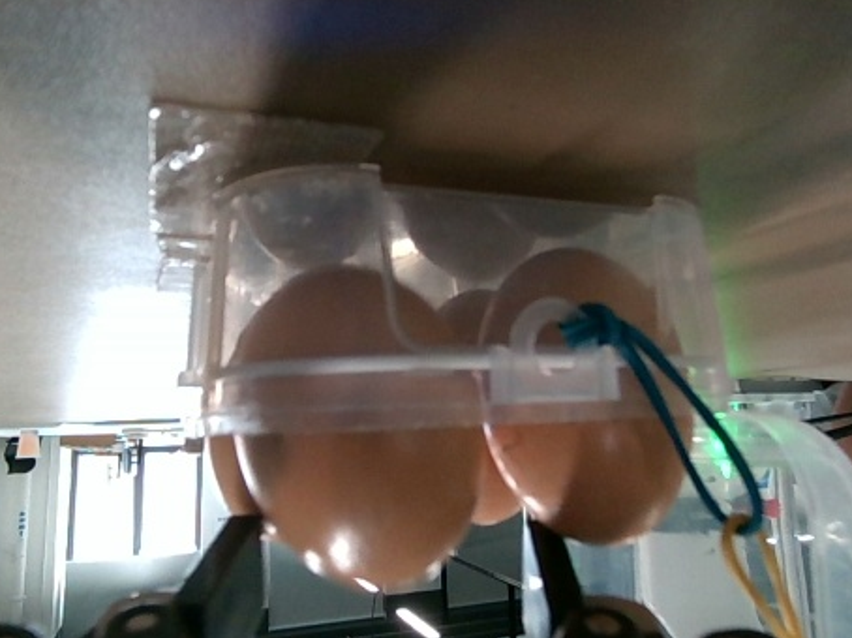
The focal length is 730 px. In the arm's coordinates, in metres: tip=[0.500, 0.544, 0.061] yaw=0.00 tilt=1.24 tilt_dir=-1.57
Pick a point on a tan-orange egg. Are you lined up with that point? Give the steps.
Tan-orange egg: at (464, 310)
Going straight down, the gripper lands at: (391, 267)
Error right in the image ≈ 0.015 m
Error up in the image ≈ 0.060 m, after correcting for the viewing angle (in raw pixels, the point is below the landing spot)
Image right, in the arm's axes = (cos(yaw), sin(yaw)) = (cos(0.00), sin(0.00)) = (1.000, 0.000)
Image up, in the arm's axes = (-sin(yaw), cos(yaw)) = (0.000, 1.000)
Move = error right * image right + error up * image up = 0.015 * (1.000, 0.000) + 0.060 * (0.000, 1.000) = (0.015, 0.060) m
Goal = tip + move = (0.500, 0.544) + (0.015, 0.060) = (0.515, 0.604) m
Distance to move = sqrt(0.015^2 + 0.060^2) = 0.062 m
Lined up (within 0.02 m)? 0.062 >= 0.02, so no
